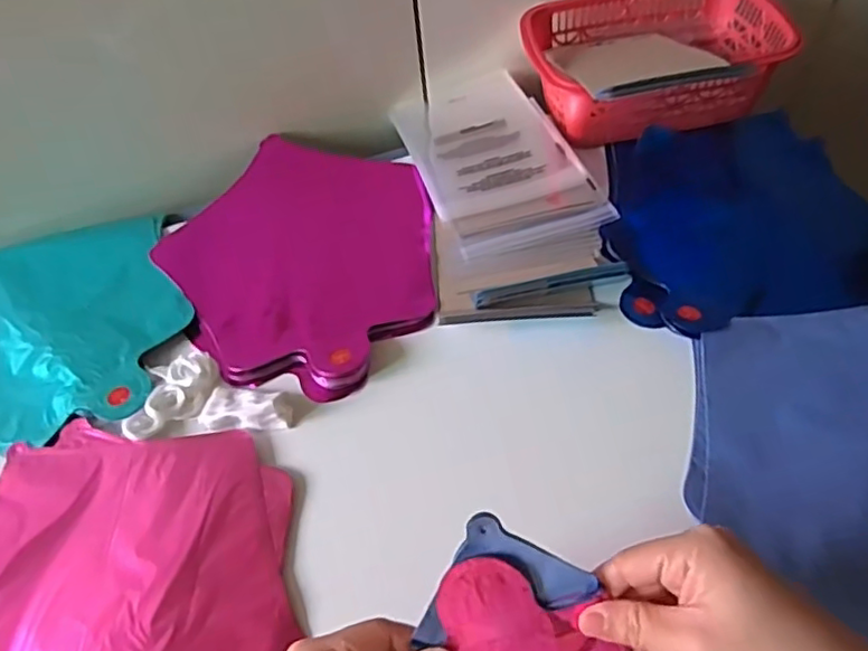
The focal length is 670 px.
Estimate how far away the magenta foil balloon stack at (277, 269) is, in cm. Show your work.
Edge pixels: (211, 357), (416, 169)
Real span ≈ 22.4 cm
Span in the image = √((416 − 211)² + (357 − 169)²) = 278 px
Distance from the camera = focal length × real span ÷ span in the image = 670 × 22.4 ÷ 278 = 54.0 cm
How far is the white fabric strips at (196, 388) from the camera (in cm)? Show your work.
Edge pixels: (120, 422), (293, 410)
Real span ≈ 12.1 cm
Span in the image = √((293 − 120)² + (422 − 410)²) = 173 px
Distance from the camera = focal length × real span ÷ span in the image = 670 × 12.1 ÷ 173 = 46.9 cm
